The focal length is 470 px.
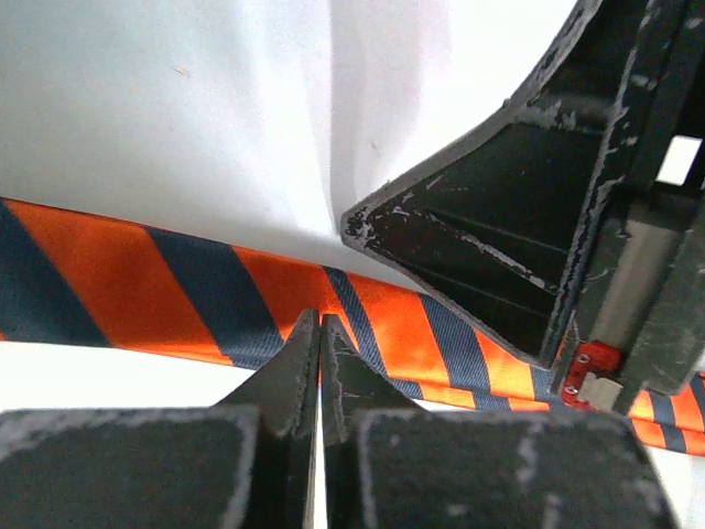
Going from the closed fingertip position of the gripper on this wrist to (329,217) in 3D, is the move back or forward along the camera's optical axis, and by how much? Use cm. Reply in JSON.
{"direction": "forward", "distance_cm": 2.2}

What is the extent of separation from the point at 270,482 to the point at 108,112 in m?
0.12

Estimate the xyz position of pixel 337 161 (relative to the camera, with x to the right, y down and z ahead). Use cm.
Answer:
(-0.6, -3.7, 17.1)

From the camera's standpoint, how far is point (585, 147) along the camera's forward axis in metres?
0.11

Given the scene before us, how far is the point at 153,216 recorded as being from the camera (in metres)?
0.14

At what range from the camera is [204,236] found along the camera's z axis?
5.82 inches

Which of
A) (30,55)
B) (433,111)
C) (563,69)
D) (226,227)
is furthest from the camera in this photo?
(433,111)

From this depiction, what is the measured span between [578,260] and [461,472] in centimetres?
8.8

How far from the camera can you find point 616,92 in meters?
0.10

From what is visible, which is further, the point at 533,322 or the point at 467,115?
the point at 467,115

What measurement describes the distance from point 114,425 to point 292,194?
5.32 inches

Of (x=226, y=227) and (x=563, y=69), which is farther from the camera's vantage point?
(x=226, y=227)

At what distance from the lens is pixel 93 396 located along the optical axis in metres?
0.14

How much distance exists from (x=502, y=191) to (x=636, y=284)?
0.04 meters

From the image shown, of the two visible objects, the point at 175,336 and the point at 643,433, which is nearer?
the point at 175,336

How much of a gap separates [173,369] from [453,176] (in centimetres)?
10.3

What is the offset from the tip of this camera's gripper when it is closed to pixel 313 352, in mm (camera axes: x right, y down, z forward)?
(1, 2, -39)

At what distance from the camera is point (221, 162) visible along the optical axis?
0.488 feet

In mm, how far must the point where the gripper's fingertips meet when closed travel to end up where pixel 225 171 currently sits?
57

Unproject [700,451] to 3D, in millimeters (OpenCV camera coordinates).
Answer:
(227, 122, 320)

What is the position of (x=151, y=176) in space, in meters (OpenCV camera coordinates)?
(-0.060, -0.026, 0.138)

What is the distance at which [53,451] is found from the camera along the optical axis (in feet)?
0.10

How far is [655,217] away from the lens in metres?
0.09

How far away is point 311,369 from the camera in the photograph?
0.10 metres

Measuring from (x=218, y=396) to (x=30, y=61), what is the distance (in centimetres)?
11.1

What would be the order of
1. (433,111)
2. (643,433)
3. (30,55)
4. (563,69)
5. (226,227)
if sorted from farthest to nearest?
1. (643,433)
2. (433,111)
3. (226,227)
4. (30,55)
5. (563,69)

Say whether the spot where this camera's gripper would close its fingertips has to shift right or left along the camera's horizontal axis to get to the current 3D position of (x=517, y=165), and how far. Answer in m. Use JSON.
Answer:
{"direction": "right", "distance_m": 0.052}
